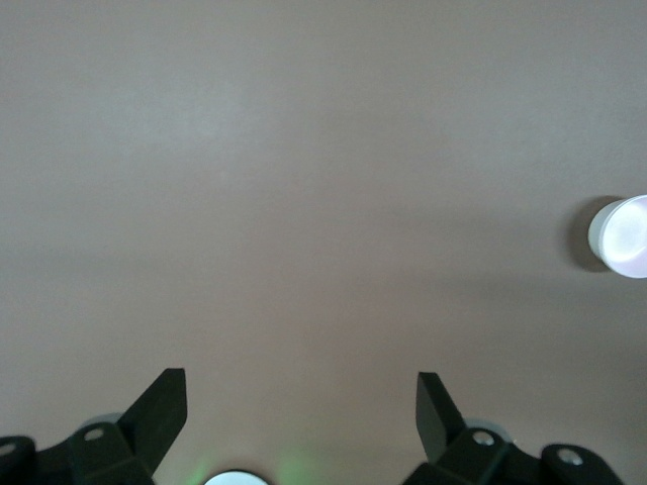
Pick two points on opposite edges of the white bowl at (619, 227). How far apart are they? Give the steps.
Actual size ~ 10.4 cm
Opposite edges: (617, 201), (617, 272)
Apparent size = 272 - 201 = 71 px
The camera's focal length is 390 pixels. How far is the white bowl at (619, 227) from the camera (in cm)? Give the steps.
Distance from the camera = focal length * actual size / apparent size = 390 * 10.4 / 71 = 57.1 cm
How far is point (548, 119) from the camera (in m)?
0.57
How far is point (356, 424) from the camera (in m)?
0.68
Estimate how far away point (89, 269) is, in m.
0.63
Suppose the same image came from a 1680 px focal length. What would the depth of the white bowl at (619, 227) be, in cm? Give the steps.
Distance from the camera = focal length * actual size / apparent size = 1680 * 10.4 / 71 = 246.1 cm
